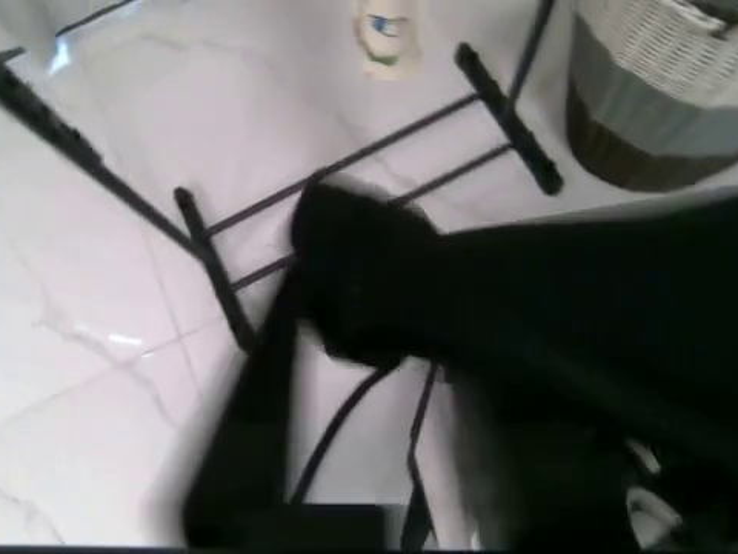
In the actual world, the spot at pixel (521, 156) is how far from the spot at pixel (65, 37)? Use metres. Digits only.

1.158

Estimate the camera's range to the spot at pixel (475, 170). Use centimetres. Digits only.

109.6

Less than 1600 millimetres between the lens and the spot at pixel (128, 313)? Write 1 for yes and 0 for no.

1

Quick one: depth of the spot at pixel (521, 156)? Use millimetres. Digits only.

1090

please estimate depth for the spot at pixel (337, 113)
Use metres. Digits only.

1.146

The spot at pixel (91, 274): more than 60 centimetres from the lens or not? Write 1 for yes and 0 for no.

1

